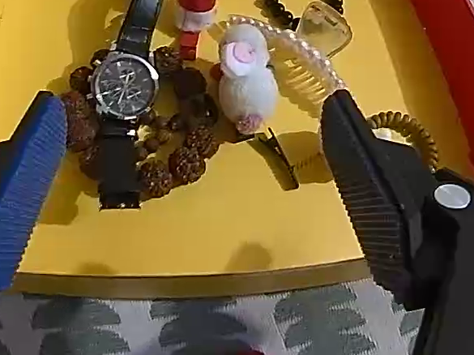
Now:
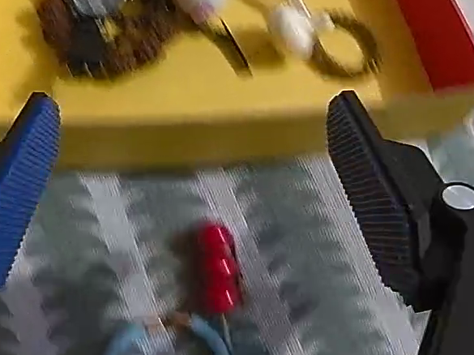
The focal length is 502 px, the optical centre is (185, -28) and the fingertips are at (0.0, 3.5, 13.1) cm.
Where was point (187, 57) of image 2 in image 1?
[228, 167]
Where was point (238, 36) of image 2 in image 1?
[285, 143]
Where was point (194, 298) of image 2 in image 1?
out of view
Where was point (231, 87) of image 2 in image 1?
[276, 204]
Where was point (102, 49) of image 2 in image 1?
[132, 158]
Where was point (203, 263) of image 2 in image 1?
out of view
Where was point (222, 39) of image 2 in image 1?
[266, 145]
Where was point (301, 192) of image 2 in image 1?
[342, 314]
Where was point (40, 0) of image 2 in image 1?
[60, 93]
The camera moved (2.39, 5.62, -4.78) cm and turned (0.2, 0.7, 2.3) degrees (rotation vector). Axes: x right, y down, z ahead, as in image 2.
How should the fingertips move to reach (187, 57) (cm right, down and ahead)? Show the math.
Same point in image 1: (228, 167)
Lens distortion: too large to triangulate
Depth ≈ 31.4 cm
Right of the camera = (x − centre x) × depth ÷ focal length = (187 − 185) × 31.4 ÷ 502 = 0.1 cm
Down from the camera = (y − centre y) × depth ÷ focal length = (57 − (-28)) × 31.4 ÷ 502 = 5.3 cm
Offset = (right, down, depth) − fingertips = (0.1, 5.3, 31.4) − (0.0, 3.5, 13.1) = (0.1, 1.8, 18.3) cm
Between the fingers? no
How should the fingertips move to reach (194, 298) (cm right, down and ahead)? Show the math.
Same point in image 1: out of view, so can't triangulate
Depth ≈ 22.9 cm
Right of the camera ≈ 0.5 cm
Down from the camera ≈ 17.6 cm
Offset = (right, down, depth) − fingertips = (0.5, 17.6, 22.9) − (0.0, 3.5, 13.1) = (0.5, 14.1, 9.8) cm
Between the fingers? no
